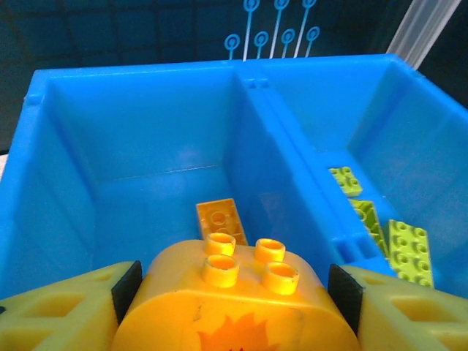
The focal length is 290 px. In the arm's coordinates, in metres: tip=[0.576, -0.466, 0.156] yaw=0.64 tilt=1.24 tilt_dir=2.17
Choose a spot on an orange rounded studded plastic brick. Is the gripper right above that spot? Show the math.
Orange rounded studded plastic brick: at (235, 303)
Spot straight below the gripper: (237, 279)
Gap right in the image ≈ -0.003 m
Gap up in the image ≈ -0.015 m
Image right, in the arm's axes = (cos(yaw), sin(yaw)) = (cos(0.64), sin(0.64)) = (0.802, 0.597)
Image up, in the arm's axes = (-sin(yaw), cos(yaw)) = (-0.597, 0.802)
Move = gap right × image right + gap up × image up = -0.003 × (0.802, 0.597) + (-0.015) × (-0.597, 0.802) = (0.007, -0.014) m
Target = tip + move = (0.576, -0.466) + (0.007, -0.014) = (0.583, -0.480) m
Length of the move = √(0.007² + (-0.014)²) = 0.016 m
Lined up (within 0.02 m)? 0.016 < 0.02, so yes
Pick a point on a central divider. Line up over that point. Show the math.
Central divider: at (281, 156)
Spot straight below the gripper: (237, 279)
Gap right in the image ≈ 0.029 m
Gap up in the image ≈ 0.084 m
Image right, in the arm's axes = (cos(yaw), sin(yaw)) = (cos(0.64), sin(0.64)) = (0.802, 0.597)
Image up, in the arm's axes = (-sin(yaw), cos(yaw)) = (-0.597, 0.802)
Move = gap right × image right + gap up × image up = 0.029 × (0.802, 0.597) + 0.084 × (-0.597, 0.802) = (-0.027, 0.085) m
Target = tip + move = (0.576, -0.466) + (-0.027, 0.085) = (0.549, -0.381) m
Length of the move = √((-0.027)² + 0.085²) = 0.089 m
Lined up before the move (within 0.02 m)? 0.089 ≥ 0.02, so no
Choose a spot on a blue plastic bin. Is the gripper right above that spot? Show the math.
Blue plastic bin: at (241, 67)
Spot straight below the gripper: (237, 279)
Gap right in the image ≈ 0.004 m
Gap up in the image ≈ 0.179 m
Image right, in the arm's axes = (cos(yaw), sin(yaw)) = (cos(0.64), sin(0.64)) = (0.802, 0.597)
Image up, in the arm's axes = (-sin(yaw), cos(yaw)) = (-0.597, 0.802)
Move = gap right × image right + gap up × image up = 0.004 × (0.802, 0.597) + 0.179 × (-0.597, 0.802) = (-0.104, 0.146) m
Target = tip + move = (0.576, -0.466) + (-0.104, 0.146) = (0.472, -0.320) m
Length of the move = √((-0.104)² + 0.146²) = 0.179 m
Lined up (within 0.02 m)? 0.179 ≥ 0.02, so no
